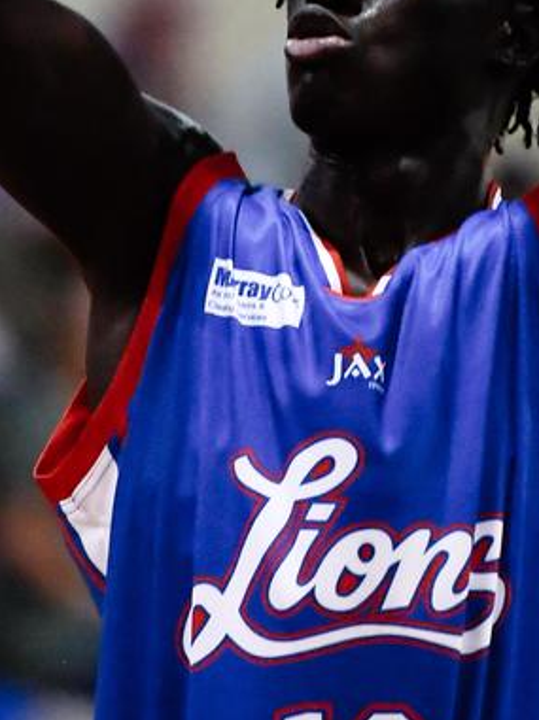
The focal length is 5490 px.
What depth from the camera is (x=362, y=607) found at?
6.02 m

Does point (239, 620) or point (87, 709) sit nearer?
point (239, 620)

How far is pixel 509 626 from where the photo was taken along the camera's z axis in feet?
19.9

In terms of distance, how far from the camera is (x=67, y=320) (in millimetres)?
17025

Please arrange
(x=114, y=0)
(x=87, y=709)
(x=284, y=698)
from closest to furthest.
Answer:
(x=284, y=698) → (x=87, y=709) → (x=114, y=0)

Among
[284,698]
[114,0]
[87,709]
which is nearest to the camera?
[284,698]

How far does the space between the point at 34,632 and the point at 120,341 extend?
8.58m

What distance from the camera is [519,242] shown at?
20.8ft

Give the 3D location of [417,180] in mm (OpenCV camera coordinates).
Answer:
(176, -214, 6542)

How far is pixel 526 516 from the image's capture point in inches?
241

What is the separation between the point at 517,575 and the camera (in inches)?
240

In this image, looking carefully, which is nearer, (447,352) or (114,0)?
(447,352)

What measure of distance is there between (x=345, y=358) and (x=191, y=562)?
297 mm

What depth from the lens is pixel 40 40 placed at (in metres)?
6.04

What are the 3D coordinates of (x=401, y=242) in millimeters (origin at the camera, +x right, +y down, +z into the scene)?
(158, -140, 6560)

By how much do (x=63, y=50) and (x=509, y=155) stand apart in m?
12.8

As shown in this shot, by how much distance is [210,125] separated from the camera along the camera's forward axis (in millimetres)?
19320

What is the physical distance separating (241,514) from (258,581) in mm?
87

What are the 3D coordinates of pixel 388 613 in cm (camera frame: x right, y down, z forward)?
(13, 28, 602)

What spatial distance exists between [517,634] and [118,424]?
0.55 metres

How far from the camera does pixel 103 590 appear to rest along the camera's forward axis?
20.8 ft

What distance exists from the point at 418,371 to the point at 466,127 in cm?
54
